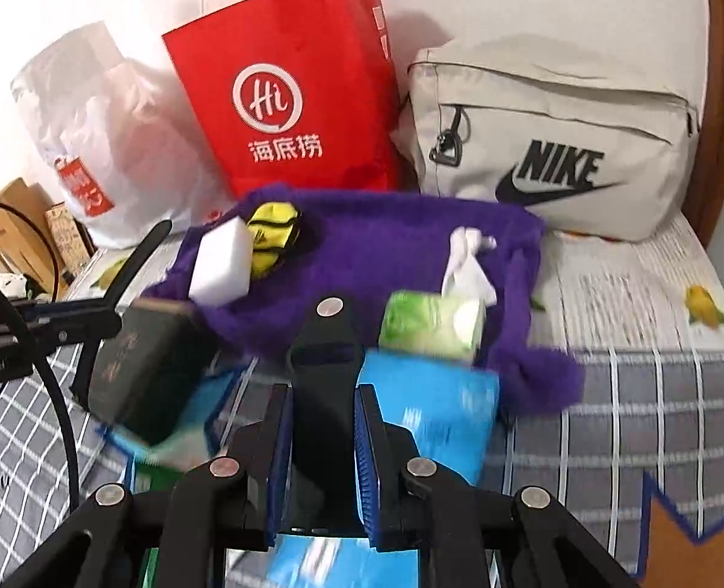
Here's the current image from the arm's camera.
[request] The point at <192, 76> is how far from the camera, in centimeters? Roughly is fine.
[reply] 36 cm.
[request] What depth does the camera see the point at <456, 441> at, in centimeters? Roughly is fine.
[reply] 19 cm.
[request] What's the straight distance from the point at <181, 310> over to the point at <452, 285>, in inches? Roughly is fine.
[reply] 9 in.
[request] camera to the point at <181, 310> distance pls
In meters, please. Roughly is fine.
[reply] 0.29 m.
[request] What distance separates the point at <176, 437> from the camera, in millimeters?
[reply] 250 mm.
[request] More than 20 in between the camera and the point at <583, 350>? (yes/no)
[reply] No.
